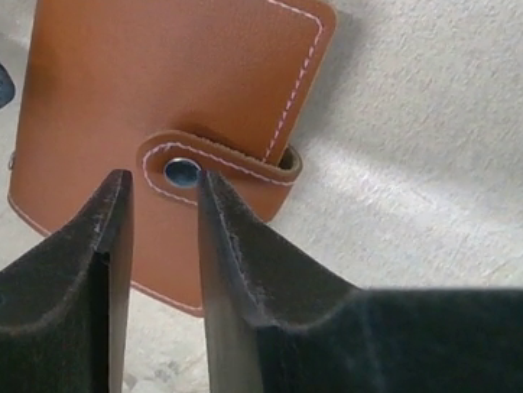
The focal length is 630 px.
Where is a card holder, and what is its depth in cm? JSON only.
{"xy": [182, 35], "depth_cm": 15.6}
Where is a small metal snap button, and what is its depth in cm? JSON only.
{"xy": [182, 171], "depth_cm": 16.4}
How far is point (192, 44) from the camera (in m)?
0.156
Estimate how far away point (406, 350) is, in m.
0.033
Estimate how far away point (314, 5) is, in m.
0.141
